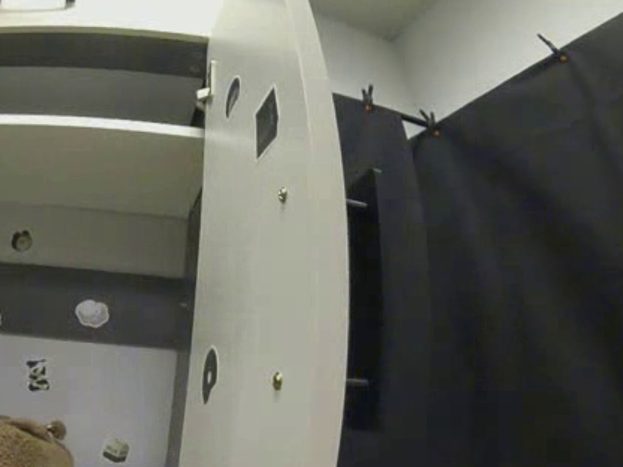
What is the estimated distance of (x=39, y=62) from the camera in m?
0.539

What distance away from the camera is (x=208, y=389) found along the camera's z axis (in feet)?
1.035

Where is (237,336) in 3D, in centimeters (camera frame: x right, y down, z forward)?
(-4.4, 7.0, 28.1)

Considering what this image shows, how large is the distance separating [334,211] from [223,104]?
10.05 inches

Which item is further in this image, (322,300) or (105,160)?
(105,160)

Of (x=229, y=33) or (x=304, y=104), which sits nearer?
(x=304, y=104)

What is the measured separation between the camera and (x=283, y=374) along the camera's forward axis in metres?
0.203

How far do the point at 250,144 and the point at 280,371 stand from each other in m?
0.179

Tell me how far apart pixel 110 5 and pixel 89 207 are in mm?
361

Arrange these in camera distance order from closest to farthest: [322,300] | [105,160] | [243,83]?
[322,300]
[243,83]
[105,160]

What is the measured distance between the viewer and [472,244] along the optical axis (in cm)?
105.8

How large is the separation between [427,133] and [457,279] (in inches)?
18.80

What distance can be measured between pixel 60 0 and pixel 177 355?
61.1 centimetres

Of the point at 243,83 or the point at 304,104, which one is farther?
the point at 243,83

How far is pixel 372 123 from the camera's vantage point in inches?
49.17

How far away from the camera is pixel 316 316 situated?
0.188 metres

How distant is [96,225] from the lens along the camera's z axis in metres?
0.708

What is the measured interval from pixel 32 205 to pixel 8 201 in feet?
0.142

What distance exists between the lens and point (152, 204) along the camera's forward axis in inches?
27.20

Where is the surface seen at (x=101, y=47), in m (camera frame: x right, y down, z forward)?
(-0.235, -0.286, 0.536)

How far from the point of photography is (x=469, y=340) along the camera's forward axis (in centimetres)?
97.4

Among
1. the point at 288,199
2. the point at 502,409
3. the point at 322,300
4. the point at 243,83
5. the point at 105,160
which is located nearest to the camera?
the point at 322,300

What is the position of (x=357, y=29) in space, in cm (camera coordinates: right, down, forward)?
(33.3, -115.5, 221.6)
